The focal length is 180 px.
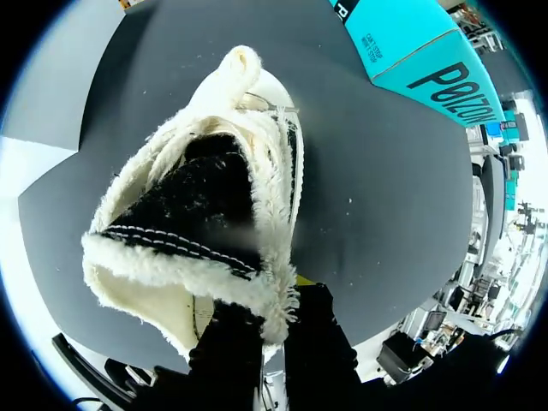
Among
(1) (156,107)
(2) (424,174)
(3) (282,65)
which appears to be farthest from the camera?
(2) (424,174)

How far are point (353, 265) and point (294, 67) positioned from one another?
0.23 m

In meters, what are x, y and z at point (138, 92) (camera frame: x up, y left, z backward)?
(0.120, 0.149, -0.126)

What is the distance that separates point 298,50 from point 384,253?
0.893ft

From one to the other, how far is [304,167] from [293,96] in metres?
0.07

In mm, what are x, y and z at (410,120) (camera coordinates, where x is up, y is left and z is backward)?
(123, -201, -192)

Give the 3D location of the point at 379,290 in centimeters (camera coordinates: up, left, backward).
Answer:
(-12.1, -14.5, -19.9)

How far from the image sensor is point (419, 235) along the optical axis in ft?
0.68

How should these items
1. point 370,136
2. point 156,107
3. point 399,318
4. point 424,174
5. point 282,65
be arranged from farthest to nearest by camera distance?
point 399,318
point 424,174
point 370,136
point 282,65
point 156,107

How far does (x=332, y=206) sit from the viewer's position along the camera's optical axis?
17.4cm

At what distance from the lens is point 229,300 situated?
0.07 meters

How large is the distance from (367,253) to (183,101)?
0.26 meters

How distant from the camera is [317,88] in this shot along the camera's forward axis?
0.16 metres

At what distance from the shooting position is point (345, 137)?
172mm

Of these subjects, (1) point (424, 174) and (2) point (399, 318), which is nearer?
(1) point (424, 174)

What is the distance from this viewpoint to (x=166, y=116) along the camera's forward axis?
13.7 cm

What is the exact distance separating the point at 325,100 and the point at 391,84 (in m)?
0.11

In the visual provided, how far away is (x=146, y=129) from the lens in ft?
0.44

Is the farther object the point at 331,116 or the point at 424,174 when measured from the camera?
the point at 424,174

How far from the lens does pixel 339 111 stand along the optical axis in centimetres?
16.9

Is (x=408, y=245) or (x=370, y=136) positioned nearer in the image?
(x=370, y=136)

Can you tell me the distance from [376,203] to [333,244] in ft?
0.23

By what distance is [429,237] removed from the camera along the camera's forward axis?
0.707ft
